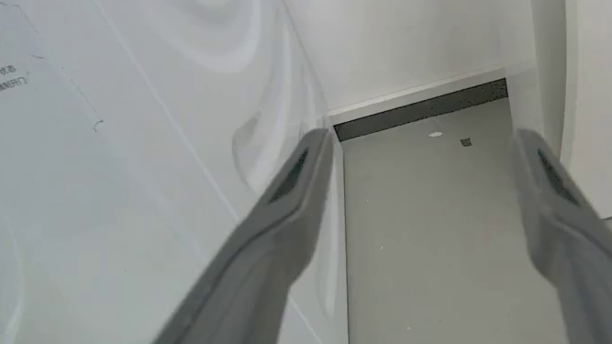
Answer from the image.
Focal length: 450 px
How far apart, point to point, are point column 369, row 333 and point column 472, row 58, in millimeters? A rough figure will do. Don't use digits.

four hundred seventy-seven millimetres

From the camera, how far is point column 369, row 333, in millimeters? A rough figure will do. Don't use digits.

five hundred seventy-two millimetres

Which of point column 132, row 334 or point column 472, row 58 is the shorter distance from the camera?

point column 132, row 334

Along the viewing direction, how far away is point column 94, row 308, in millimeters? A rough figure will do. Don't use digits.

three hundred thirty-eight millimetres

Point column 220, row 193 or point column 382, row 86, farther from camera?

point column 382, row 86

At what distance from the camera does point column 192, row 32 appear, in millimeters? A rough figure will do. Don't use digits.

three hundred sixty-four millimetres

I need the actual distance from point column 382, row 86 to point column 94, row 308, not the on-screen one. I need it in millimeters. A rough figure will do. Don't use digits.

five hundred seventy-nine millimetres

